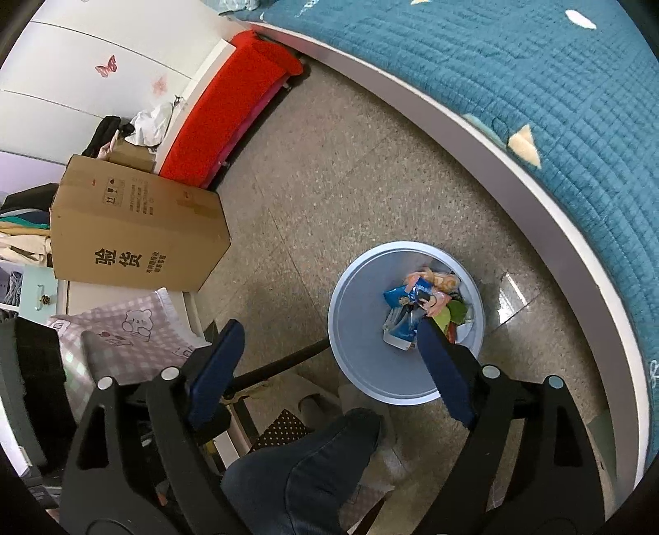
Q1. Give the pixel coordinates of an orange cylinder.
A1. Orange cylinder not found

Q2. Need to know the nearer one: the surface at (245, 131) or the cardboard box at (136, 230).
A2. The cardboard box at (136, 230)

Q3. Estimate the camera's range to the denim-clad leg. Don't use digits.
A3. Twenty-four centimetres

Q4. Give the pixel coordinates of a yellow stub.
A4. Not in frame

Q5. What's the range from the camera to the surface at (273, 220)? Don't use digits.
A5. Ninety-three centimetres

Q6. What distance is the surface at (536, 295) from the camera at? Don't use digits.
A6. Forty-two centimetres

